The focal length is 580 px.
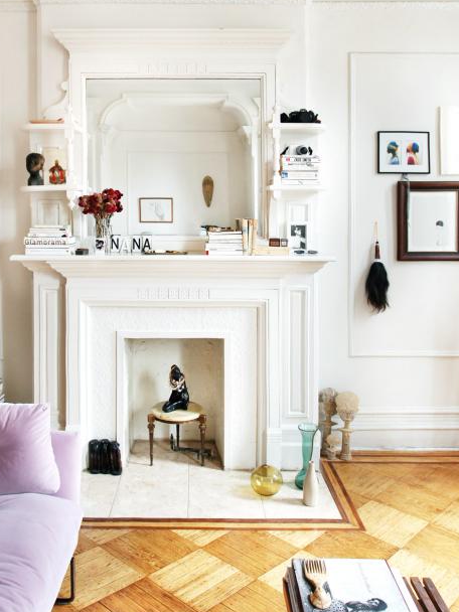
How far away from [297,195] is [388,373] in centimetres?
123

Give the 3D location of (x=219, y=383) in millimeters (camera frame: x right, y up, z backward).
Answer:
(-66, -462, -3510)

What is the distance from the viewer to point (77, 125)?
10.6 feet

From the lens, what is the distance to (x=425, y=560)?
2501 mm

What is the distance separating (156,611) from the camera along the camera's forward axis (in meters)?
2.06

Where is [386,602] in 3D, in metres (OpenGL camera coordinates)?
(0.37, -0.71, -1.45)

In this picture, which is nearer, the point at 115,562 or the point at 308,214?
the point at 115,562

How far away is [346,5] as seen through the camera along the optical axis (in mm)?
3466

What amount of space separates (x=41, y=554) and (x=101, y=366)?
5.66ft

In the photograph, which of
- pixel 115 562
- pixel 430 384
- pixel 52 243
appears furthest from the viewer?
pixel 430 384

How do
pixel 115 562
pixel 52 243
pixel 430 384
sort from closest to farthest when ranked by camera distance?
pixel 115 562 < pixel 52 243 < pixel 430 384

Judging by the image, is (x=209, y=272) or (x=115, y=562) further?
(x=209, y=272)

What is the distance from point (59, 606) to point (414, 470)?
85.7 inches

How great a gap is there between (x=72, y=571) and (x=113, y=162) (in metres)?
2.20

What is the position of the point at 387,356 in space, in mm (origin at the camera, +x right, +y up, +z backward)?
(951, -309, -3671)

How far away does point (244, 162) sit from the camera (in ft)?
11.0

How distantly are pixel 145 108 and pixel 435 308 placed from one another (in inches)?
83.2

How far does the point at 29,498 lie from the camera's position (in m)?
1.89

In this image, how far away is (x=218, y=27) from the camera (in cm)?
329

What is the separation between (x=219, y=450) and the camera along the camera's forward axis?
3474mm

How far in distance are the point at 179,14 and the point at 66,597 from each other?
2987 mm

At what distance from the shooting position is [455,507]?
2.99m

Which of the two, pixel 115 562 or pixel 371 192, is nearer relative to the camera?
pixel 115 562
